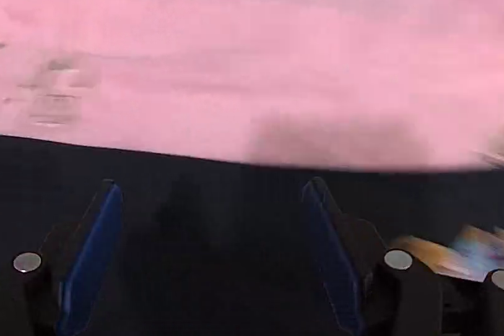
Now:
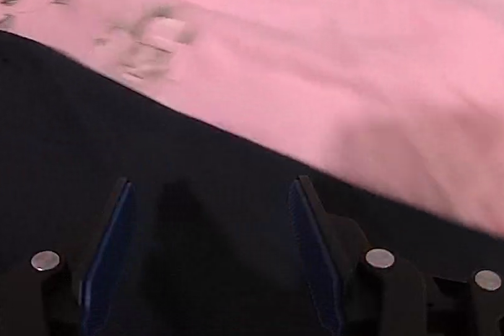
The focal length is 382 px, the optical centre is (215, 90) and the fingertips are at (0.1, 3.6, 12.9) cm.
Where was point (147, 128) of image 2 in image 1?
[72, 161]
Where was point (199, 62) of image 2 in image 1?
[102, 100]
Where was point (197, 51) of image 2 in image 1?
[99, 91]
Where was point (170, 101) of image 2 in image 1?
[84, 138]
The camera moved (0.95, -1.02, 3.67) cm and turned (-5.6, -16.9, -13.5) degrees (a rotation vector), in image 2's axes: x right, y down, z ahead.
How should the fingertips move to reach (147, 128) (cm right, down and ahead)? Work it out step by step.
Match in image 1: (72, 161)
Lens distortion: too large to triangulate
Depth ≈ 17.1 cm
Right of the camera = (x - centre x) * depth / focal length = (147 - 215) * 17.1 / 382 = -3.0 cm
Down from the camera = (y - centre y) * depth / focal length = (128 - 90) * 17.1 / 382 = 1.7 cm
Offset = (right, down, depth) - fingertips = (-3.0, 1.7, 17.1) - (0.1, 3.6, 12.9) = (-3.1, -1.9, 4.2) cm
Is that point where the fingertips would close? no
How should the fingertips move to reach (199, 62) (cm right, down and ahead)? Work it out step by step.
Match in image 1: (102, 100)
Lens distortion: too large to triangulate
Depth ≈ 18.5 cm
Right of the camera = (x - centre x) * depth / focal length = (199 - 215) * 18.5 / 382 = -0.8 cm
Down from the camera = (y - centre y) * depth / focal length = (62 - 90) * 18.5 / 382 = -1.4 cm
Offset = (right, down, depth) - fingertips = (-0.8, -1.4, 18.5) - (0.1, 3.6, 12.9) = (-0.9, -5.0, 5.6) cm
Is that point where the fingertips would close? no
